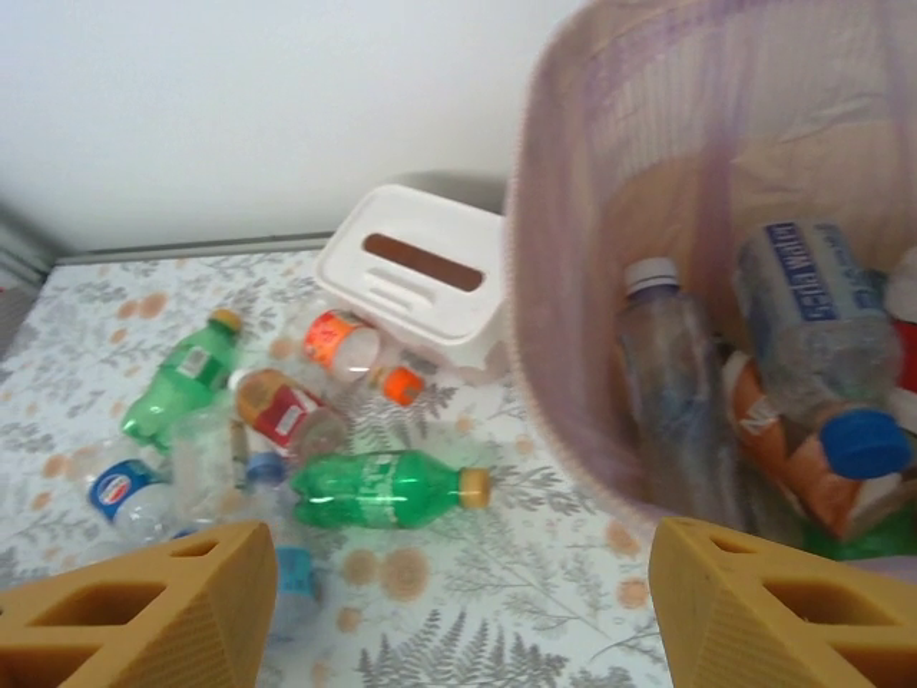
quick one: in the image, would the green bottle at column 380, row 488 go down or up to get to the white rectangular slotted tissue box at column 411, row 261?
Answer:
Up
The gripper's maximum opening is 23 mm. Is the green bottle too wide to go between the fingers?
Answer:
Yes
